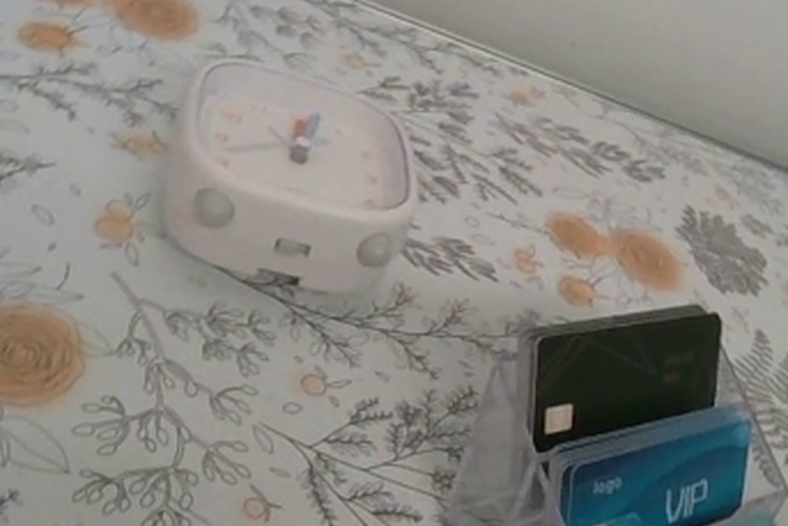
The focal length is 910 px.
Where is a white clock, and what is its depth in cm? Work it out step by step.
Pixel: (292, 171)
Edges: (171, 145), (413, 218)
Apparent size = √((413 - 171)² + (218 - 145)²) = 253 px
Physical size ≈ 8.8 cm
Distance from the camera = focal length · physical size / apparent size = 910 · 8.8 / 253 = 31.7 cm
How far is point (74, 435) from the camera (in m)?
0.28
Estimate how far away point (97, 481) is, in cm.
27.4
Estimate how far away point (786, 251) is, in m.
0.52
